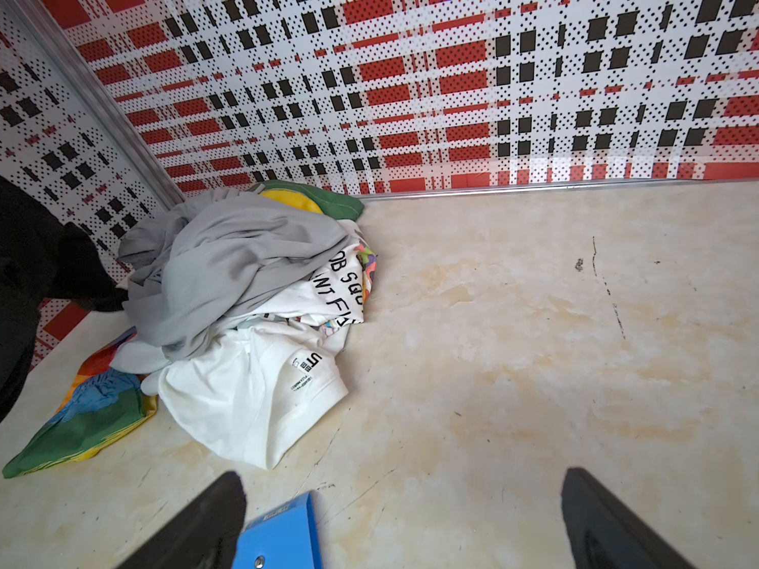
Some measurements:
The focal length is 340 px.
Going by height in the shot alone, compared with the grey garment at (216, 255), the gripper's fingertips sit lower.
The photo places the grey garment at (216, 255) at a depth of 34.7 centimetres.
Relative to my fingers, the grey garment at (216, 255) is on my left.
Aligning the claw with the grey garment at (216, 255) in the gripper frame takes 18.9 centimetres to the left and 3.3 centimetres down.
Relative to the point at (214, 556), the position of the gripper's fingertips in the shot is higher.
